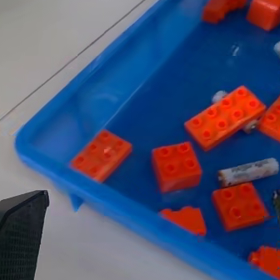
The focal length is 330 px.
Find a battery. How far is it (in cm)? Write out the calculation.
Pixel: (247, 172)
Endpoints: (219, 179), (278, 164)
Apparent span = √((278 - 219)² + (179 - 164)²) = 61 px
Actual span ≈ 4.8 cm
Depth = focal length × actual span / apparent span = 330 × 4.8 / 61 = 26.0 cm
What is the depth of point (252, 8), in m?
0.352
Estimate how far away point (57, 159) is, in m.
0.248
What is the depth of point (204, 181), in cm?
25.5
